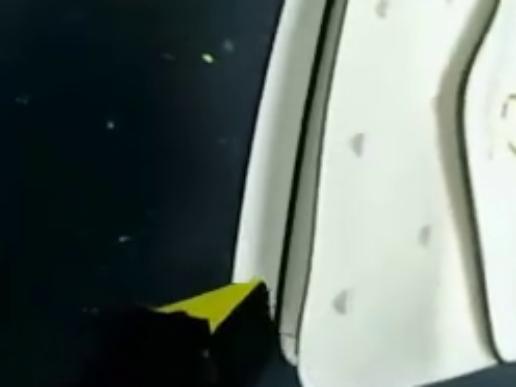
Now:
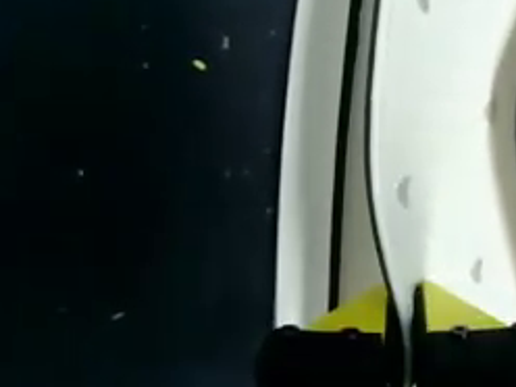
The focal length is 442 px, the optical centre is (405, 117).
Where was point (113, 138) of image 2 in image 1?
[134, 104]
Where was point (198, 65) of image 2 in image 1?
[207, 58]
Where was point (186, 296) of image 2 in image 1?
[175, 234]
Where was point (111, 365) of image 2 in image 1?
[105, 286]
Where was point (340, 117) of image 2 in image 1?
[308, 110]
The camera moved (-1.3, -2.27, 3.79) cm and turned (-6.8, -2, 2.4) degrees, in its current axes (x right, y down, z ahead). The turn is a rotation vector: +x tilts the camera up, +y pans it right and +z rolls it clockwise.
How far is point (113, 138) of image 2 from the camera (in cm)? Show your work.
Same point in image 1: (134, 104)
Lens distortion: too large to triangulate
Estimated depth ~ 10.1 cm
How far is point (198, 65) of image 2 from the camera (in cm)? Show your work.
Same point in image 1: (207, 58)
Lens distortion: too large to triangulate
Estimated depth ~ 11.8 cm
